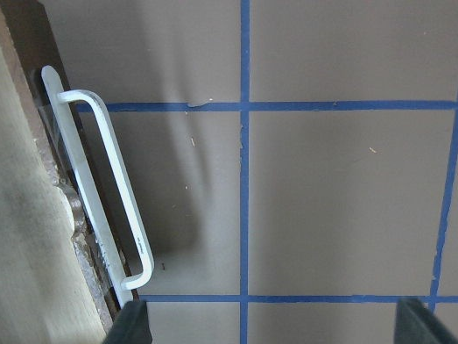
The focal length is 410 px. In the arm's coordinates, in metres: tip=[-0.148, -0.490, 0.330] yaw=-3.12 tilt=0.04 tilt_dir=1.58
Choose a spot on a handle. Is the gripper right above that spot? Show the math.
Handle: at (60, 98)
Spot straight below the gripper: (258, 175)
Error right in the picture ≈ -0.148 m
Error up in the picture ≈ 0.084 m
Picture right, in the arm's axes = (cos(yaw), sin(yaw)) = (cos(-3.12), sin(-3.12)) = (-1.000, -0.022)
Picture up, in the arm's axes = (-sin(yaw), cos(yaw)) = (0.022, -1.000)
Move = error right * picture right + error up * picture up = -0.148 * (-1.000, -0.022) + 0.084 * (0.022, -1.000) = (0.150, -0.081) m
Target = tip + move = (-0.148, -0.490) + (0.150, -0.081) = (0.002, -0.571) m
Distance to move = sqrt(0.150^2 + (-0.081)^2) = 0.170 m
Lined up (within 0.02 m)? 0.170 >= 0.02, so no
